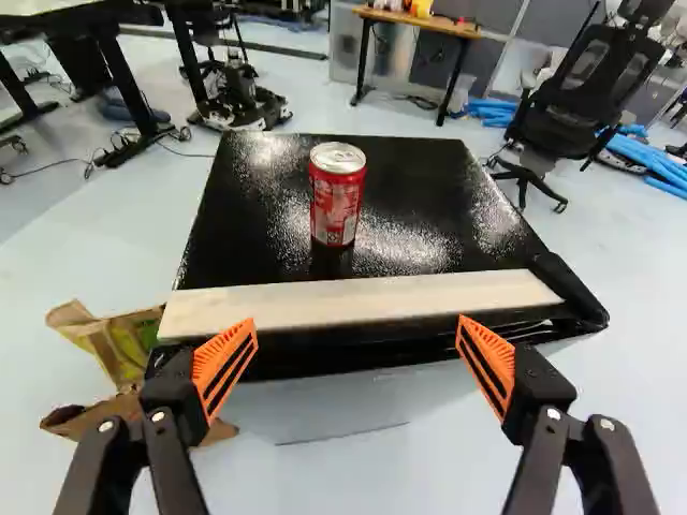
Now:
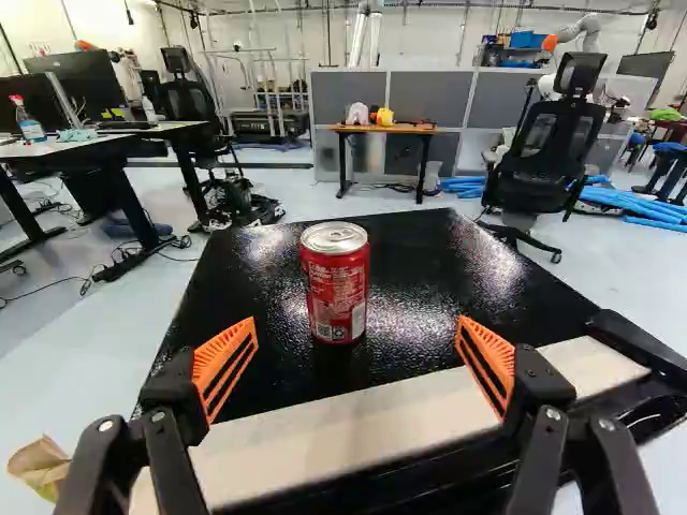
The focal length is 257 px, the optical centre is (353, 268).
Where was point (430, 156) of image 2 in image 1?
[465, 67]
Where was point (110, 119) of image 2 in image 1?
out of view
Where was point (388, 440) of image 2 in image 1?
[357, 311]
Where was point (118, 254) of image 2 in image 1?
[117, 140]
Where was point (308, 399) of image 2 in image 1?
[305, 280]
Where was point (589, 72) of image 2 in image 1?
[658, 3]
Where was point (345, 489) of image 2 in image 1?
[324, 333]
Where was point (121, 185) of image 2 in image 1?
[115, 58]
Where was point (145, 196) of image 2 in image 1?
[140, 74]
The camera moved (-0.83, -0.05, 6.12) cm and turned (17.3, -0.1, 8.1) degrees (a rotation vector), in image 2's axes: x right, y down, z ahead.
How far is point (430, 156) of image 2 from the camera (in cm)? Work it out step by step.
In image 1: (465, 67)
Lens distortion: small
Without the rotation = (465, 67) rotated by (-17.3, 0.1, -8.1) degrees = (427, 160)
Shift in y = 160 - 156 = 4 px, too small to triangulate
Depth by eye ~ 300.1 cm
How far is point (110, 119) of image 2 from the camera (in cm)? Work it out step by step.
In image 1: out of view, so can't triangulate
Depth by eye ~ 166.1 cm
